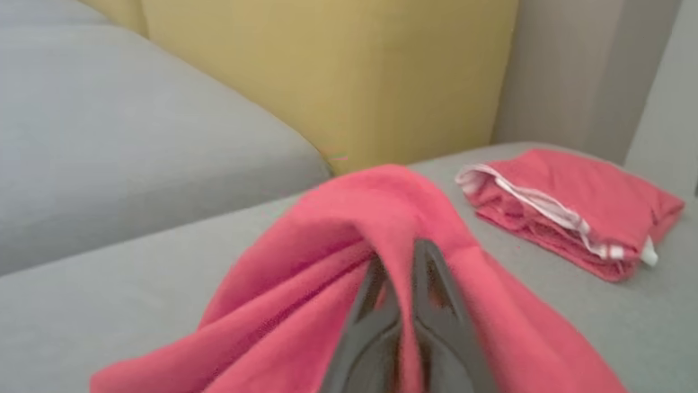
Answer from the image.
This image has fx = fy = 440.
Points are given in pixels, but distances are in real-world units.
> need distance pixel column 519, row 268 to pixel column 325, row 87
around 469 millimeters
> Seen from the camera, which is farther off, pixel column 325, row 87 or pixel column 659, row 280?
pixel column 325, row 87
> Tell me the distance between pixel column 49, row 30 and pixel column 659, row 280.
around 1420 millimeters
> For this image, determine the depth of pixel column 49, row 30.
around 1199 millimeters
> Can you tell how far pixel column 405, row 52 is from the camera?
around 617 millimeters
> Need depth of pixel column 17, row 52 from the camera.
around 968 millimeters
